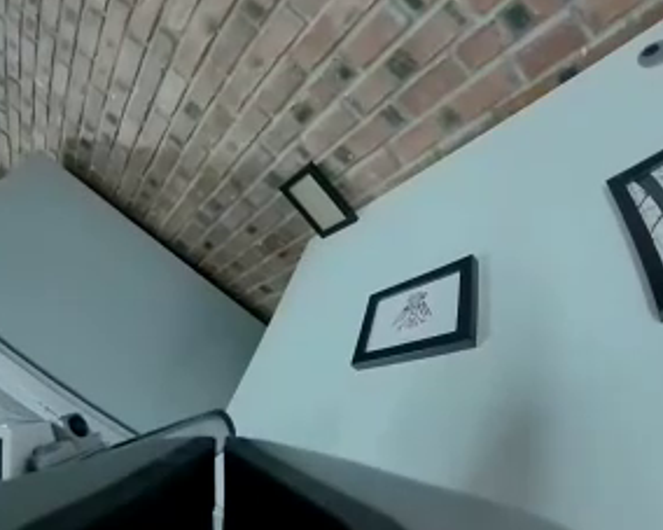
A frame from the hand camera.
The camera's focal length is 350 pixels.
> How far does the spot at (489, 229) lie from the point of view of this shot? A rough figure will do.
433 millimeters
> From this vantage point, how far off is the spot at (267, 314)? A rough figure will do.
1223 millimeters
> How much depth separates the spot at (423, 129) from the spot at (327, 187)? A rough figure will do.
108 millimeters
